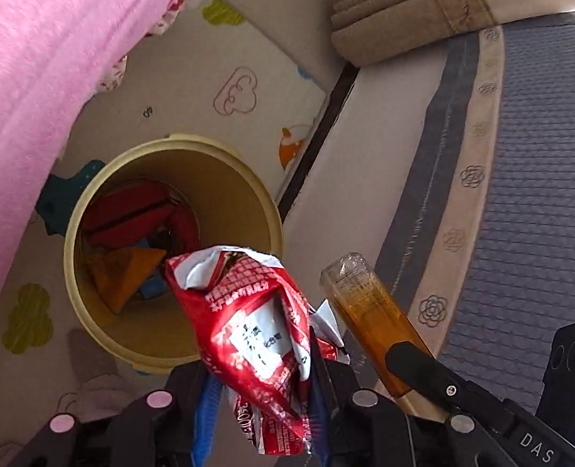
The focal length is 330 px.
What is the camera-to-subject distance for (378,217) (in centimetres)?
54.9

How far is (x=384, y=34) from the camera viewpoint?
67.9 cm

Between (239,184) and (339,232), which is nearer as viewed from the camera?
(239,184)

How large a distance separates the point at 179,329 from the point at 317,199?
392 mm

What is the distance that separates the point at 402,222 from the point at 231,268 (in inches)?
16.35

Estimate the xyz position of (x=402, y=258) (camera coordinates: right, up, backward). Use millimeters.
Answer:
(158, -33, -430)

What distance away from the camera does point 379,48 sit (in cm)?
72.3

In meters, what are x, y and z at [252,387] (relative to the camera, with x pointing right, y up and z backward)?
(-0.009, -0.042, -0.083)

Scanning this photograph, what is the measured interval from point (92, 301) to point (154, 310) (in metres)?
0.160

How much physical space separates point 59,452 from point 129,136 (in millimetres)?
629

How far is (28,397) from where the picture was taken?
446 mm

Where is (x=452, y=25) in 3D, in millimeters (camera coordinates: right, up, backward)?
(370, 461, -546)

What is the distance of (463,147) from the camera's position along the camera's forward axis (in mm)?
435

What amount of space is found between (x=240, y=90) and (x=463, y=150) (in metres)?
0.503

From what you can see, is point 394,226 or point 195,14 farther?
point 195,14

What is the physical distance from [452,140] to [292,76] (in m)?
0.488

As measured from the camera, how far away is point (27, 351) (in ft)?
1.486

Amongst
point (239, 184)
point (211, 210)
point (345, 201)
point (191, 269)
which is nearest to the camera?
point (191, 269)

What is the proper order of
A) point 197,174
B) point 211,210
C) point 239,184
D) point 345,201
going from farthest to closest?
point 345,201 > point 211,210 > point 197,174 > point 239,184

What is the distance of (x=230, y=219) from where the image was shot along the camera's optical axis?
535 millimetres

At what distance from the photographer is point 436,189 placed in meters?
0.441

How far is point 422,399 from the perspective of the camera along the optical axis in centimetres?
15.2

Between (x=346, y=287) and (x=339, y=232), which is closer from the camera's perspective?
(x=346, y=287)
